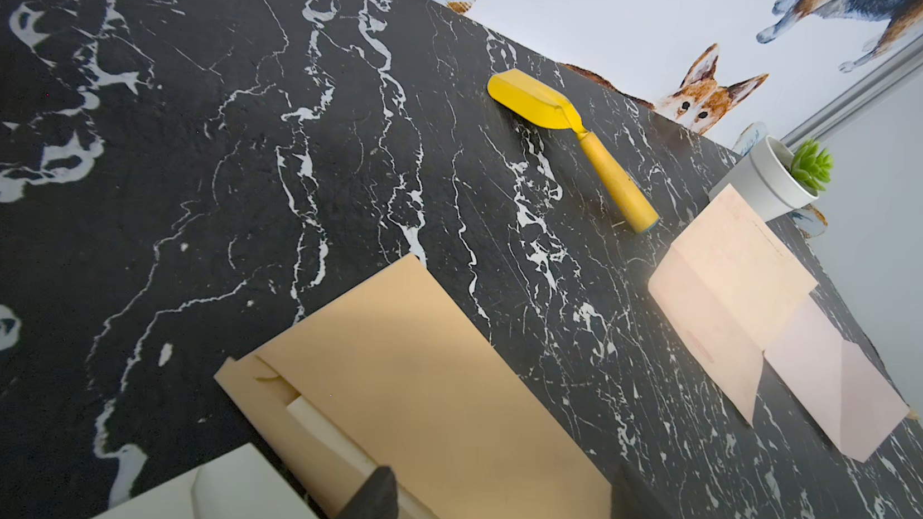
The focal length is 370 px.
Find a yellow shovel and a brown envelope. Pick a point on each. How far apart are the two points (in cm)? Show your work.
Yellow shovel: pixel (515, 90), depth ≈ 33.8 cm
Brown envelope: pixel (389, 359), depth ≈ 18.5 cm
Difference across the image ≈ 20.6 cm
Depth difference = 33.8 - 18.5 = 15.3 cm
Distance = √(difference across the image² + depth difference²) = √(20.6² + 15.3²) = 25.7 cm
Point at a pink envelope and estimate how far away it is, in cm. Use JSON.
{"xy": [824, 368], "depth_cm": 43.4}
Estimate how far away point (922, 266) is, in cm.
55.2
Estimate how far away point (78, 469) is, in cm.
12.0
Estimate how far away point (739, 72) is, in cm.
56.0
